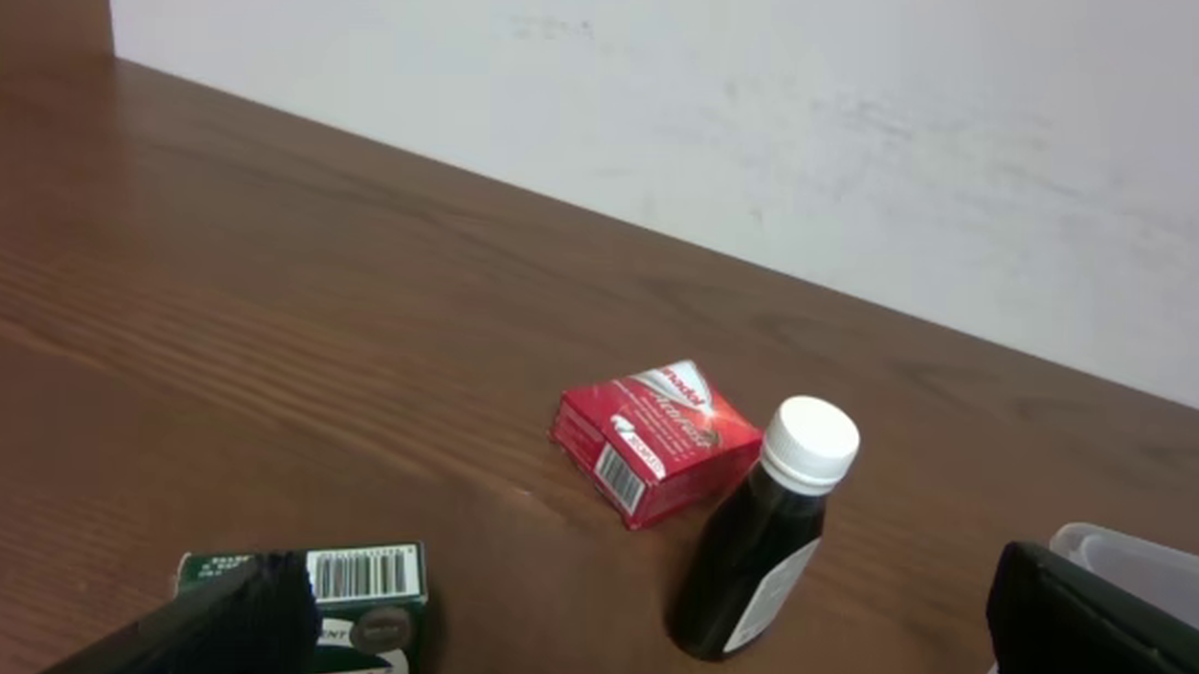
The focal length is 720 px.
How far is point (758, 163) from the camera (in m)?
0.595
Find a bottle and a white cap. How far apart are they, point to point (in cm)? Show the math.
Bottle: pixel (758, 541), depth ≈ 25.6 cm
White cap: pixel (813, 435), depth ≈ 24.3 cm
Offset across the image ≈ 4.3 cm
Depth offset = 25.6 - 24.3 = 1.3 cm
Straight-line distance = √(offset across the image² + depth offset²) = √(4.3² + 1.3²) = 4.5 cm
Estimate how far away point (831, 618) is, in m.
0.320
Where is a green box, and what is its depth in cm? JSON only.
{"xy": [363, 672], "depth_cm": 21.4}
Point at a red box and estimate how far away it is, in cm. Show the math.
Position in the image: (657, 437)
Edges: (611, 383), (707, 495)
Apparent span = √((707 - 611)² + (495 - 383)²) = 148 px
Actual span ≈ 7.2 cm
Distance = focal length · actual span / apparent span = 720 · 7.2 / 148 = 35.0 cm
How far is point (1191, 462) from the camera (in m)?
0.539
